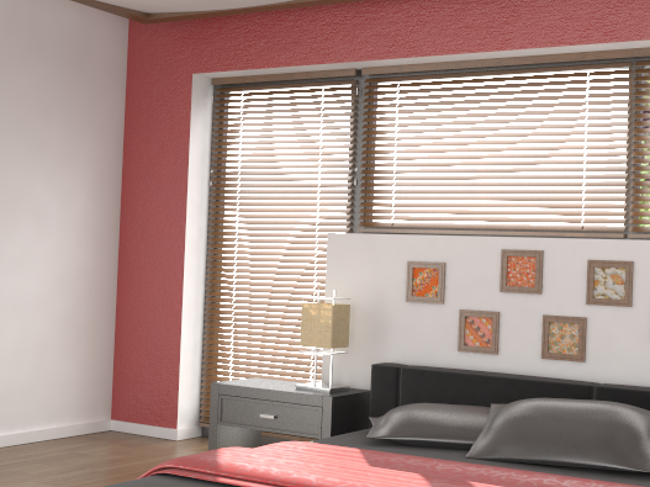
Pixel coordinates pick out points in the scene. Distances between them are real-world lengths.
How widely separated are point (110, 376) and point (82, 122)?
1.51 metres

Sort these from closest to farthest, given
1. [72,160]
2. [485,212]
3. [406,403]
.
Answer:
[406,403] → [485,212] → [72,160]

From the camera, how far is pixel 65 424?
6.15 m

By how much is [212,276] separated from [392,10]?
6.10 ft

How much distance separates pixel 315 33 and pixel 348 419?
2065mm

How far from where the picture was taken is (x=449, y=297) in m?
5.28

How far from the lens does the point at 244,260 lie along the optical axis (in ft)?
20.4

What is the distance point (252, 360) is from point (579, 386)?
2.13 meters

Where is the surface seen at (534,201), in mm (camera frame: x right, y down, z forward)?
(1032, -207, 5442)

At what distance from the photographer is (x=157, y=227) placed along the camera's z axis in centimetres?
635

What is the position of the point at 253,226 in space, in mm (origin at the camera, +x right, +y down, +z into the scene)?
(-410, -99, 6236)

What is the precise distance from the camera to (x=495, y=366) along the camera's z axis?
5.15 meters

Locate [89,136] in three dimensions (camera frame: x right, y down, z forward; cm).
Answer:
(-136, -62, 625)

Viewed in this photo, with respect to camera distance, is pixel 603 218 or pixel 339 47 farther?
pixel 339 47

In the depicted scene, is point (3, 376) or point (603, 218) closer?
point (603, 218)

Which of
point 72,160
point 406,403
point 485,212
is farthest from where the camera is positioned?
point 72,160

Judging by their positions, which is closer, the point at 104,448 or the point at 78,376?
the point at 104,448

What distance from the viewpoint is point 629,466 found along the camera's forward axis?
3994 mm

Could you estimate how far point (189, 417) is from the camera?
6.31 metres

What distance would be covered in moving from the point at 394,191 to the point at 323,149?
0.50 meters

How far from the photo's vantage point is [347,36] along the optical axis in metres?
5.74

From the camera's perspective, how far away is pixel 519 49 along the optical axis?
5.27 metres

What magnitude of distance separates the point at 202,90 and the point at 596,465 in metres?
3.33
